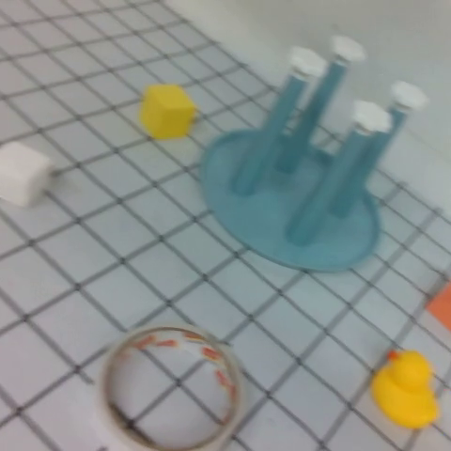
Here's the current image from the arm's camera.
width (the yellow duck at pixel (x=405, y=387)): 4.5 centimeters
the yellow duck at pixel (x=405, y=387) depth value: 39.7 centimeters
